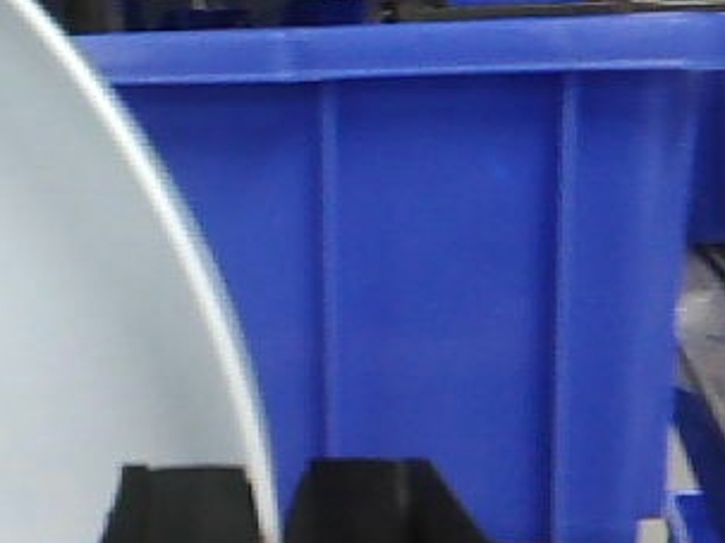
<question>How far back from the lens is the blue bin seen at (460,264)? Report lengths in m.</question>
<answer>0.341 m.</answer>
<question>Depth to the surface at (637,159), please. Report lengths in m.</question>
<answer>0.327 m.</answer>
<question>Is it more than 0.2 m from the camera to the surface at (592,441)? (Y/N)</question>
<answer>Y.</answer>
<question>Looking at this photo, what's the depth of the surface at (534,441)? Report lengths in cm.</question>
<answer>36.5 cm.</answer>
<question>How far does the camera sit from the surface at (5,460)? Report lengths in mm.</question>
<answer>142 mm.</answer>
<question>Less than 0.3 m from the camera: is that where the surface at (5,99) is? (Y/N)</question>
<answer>Y.</answer>
